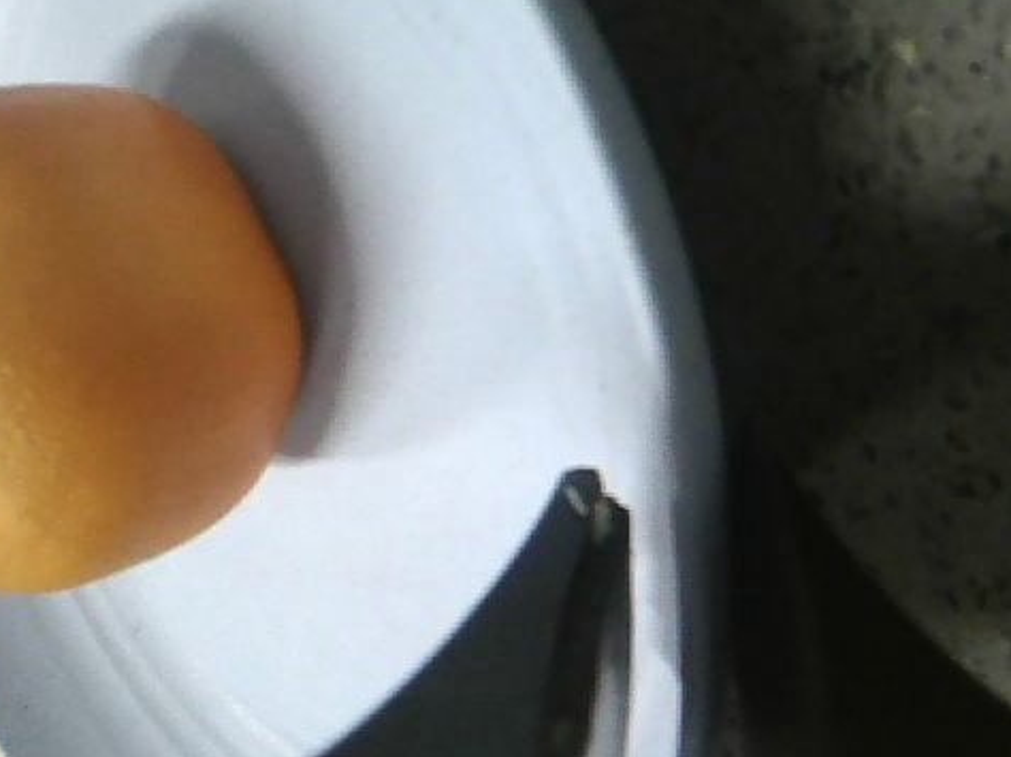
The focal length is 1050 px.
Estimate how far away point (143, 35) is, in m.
0.176
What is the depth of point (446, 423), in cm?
16.0
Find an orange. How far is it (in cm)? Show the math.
Position in the image: (135, 293)
Opposite edges: (138, 97), (138, 559)
Span in pixels = 559 - 97 = 462 px
Actual span: about 6.3 cm
Depth = focal length * actual span / span in pixels = 1050 * 6.3 / 462 = 14.3 cm
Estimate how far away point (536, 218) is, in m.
0.138
